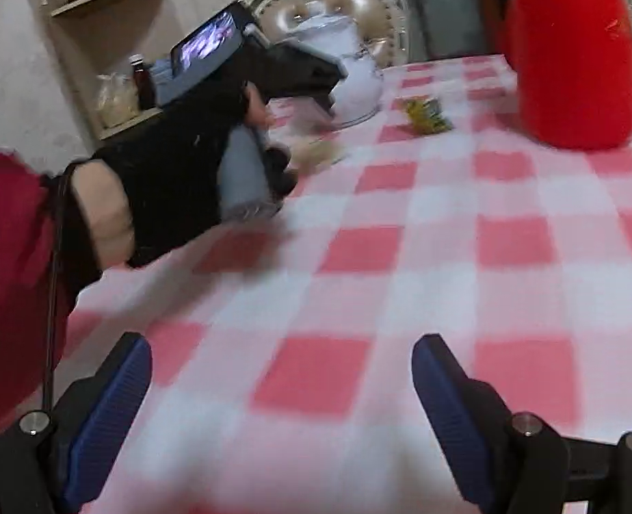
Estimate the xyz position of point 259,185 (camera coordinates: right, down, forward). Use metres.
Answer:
(-0.030, -0.038, 0.221)

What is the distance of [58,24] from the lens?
2.620 feet

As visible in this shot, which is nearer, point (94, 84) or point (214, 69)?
point (214, 69)

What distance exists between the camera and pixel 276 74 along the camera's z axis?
27.7 centimetres

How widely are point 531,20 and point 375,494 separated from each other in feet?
1.317

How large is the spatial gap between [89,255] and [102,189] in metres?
0.032

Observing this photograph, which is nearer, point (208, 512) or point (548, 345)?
point (208, 512)

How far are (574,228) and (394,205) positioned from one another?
143 mm

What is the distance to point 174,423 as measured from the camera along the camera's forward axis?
0.204 metres

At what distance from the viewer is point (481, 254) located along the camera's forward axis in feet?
0.832

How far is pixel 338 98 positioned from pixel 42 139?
0.790m

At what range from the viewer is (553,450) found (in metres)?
0.067

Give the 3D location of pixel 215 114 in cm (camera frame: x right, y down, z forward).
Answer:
(-5.4, -7.8, 21.7)

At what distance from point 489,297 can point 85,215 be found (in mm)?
212

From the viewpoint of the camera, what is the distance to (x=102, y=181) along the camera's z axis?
178 mm

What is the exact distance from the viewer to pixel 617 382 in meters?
0.150

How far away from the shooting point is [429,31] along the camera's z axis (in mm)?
1489

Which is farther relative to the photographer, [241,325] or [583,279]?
[241,325]

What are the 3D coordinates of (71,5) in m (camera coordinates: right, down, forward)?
(-0.587, -0.605, 0.760)

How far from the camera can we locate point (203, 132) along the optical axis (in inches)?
8.28

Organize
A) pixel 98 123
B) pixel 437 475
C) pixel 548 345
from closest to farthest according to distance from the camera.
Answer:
pixel 437 475, pixel 548 345, pixel 98 123

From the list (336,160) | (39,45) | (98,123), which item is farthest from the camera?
(98,123)

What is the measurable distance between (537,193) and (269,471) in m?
0.265
